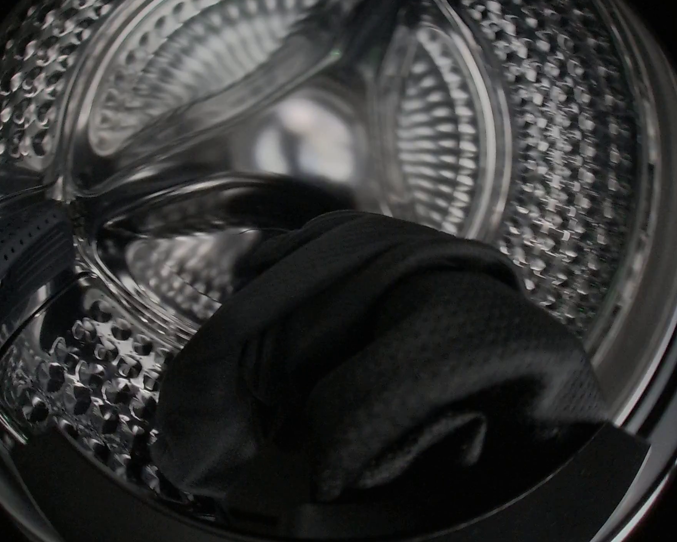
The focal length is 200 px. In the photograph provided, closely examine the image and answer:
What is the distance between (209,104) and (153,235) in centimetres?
12.0

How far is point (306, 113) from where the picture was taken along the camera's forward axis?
120 mm

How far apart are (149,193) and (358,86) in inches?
7.04

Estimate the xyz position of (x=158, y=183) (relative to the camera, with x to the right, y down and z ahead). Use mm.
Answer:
(-137, -68, 111)

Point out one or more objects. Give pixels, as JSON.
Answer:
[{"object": "black garment", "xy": [389, 336]}, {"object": "drum", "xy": [558, 128]}]

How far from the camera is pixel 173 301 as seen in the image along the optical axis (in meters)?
0.17

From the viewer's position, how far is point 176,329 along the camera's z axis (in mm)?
185

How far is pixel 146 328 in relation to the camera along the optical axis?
0.16 m

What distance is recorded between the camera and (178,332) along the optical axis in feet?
0.61

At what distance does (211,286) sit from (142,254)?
0.253 feet

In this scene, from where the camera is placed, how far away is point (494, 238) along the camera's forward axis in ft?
0.75

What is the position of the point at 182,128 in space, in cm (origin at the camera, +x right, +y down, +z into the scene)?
(-10.8, -10.1, 9.7)

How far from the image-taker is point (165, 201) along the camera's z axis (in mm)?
120

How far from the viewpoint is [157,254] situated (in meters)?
0.15
